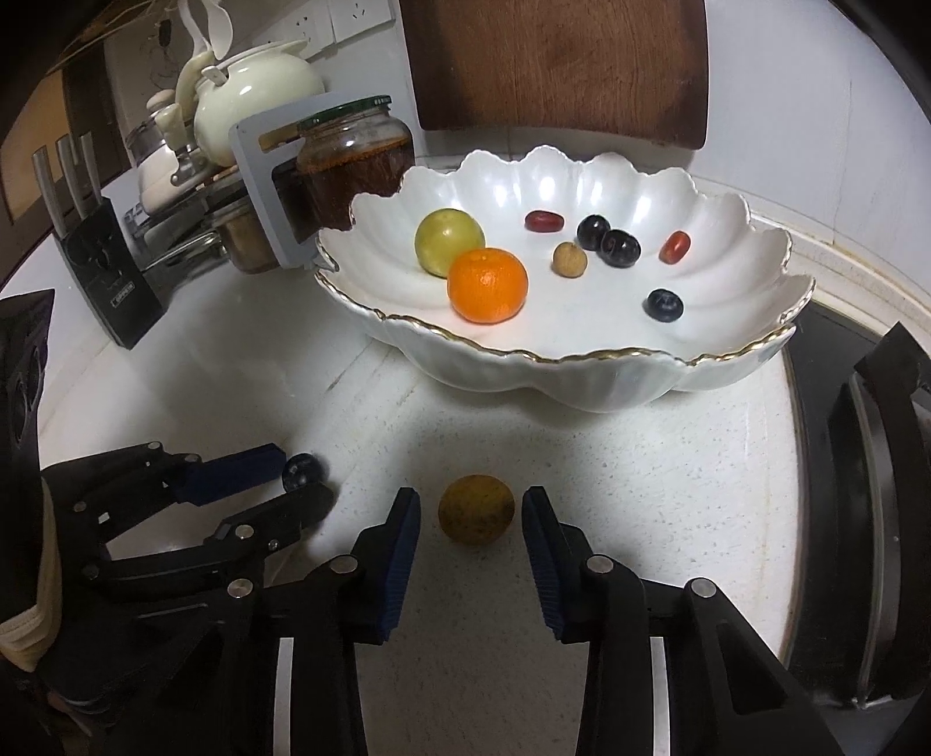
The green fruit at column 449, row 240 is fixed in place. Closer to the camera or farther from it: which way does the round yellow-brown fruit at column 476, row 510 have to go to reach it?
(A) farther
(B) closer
(A) farther
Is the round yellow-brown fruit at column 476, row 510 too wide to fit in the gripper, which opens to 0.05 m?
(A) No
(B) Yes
(A) No
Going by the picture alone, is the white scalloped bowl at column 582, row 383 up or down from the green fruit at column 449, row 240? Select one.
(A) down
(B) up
(A) down
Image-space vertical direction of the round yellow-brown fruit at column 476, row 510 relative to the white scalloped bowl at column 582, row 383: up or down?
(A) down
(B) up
(A) down
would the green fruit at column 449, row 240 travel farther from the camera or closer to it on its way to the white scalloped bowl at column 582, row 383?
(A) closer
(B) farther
(A) closer
